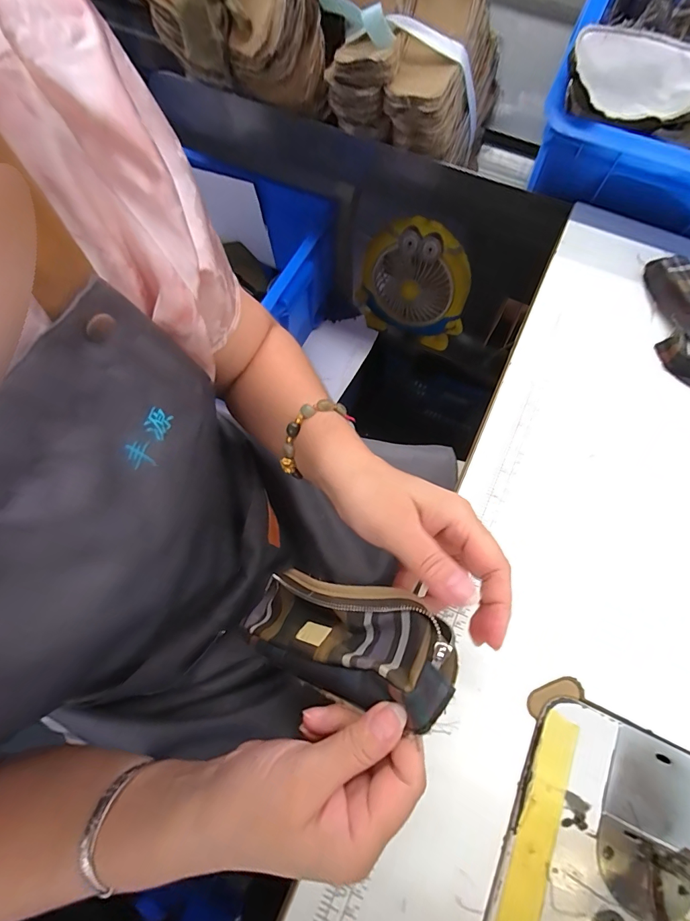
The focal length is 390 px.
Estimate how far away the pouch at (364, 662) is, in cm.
26.1
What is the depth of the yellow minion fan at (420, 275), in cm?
86.4
